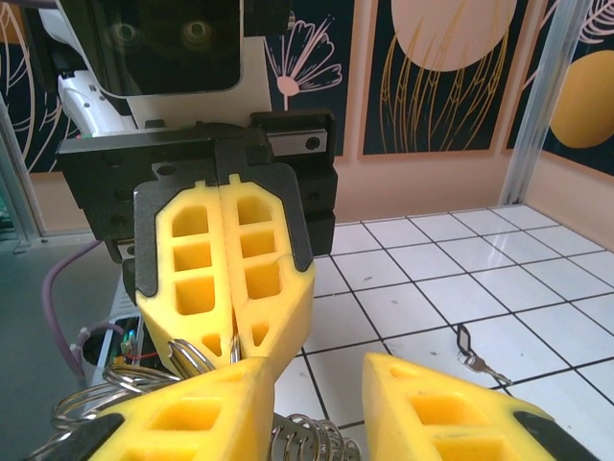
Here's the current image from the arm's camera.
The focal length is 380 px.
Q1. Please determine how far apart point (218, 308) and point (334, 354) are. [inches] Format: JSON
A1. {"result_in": 14.7}

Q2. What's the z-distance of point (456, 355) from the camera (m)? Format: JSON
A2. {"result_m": 0.453}

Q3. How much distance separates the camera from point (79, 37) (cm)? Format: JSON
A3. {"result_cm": 9.2}

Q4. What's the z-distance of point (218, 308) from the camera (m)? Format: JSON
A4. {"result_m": 0.103}

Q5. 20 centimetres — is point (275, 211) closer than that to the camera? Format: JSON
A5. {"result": true}

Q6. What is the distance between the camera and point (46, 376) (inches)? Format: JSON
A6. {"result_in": 16.1}

